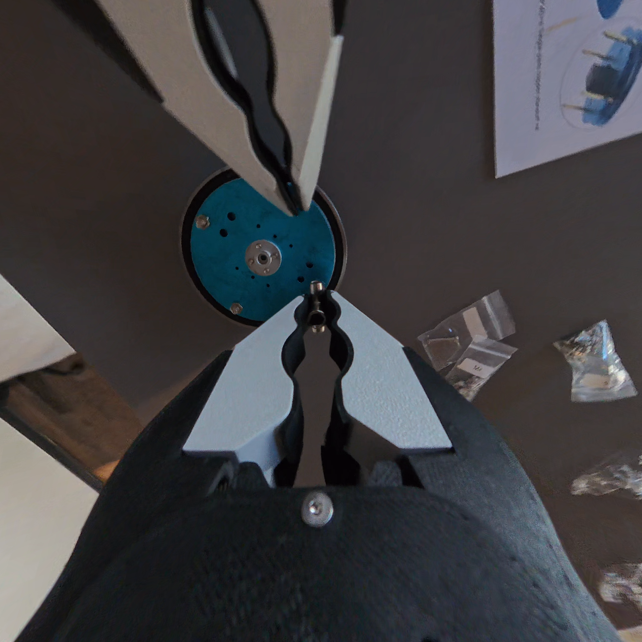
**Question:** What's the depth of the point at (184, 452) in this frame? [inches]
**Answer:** It's roughly 2.5 in from the lens.

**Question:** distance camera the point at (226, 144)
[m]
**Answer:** That's 0.099 m.

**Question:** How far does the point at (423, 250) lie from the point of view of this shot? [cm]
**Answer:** 18.1 cm or so.

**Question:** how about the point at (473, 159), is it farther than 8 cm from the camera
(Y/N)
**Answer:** Y

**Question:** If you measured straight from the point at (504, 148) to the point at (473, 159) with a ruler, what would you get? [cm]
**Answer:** I'd say 1.8 cm.

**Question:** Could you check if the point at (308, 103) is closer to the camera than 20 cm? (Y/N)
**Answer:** Y

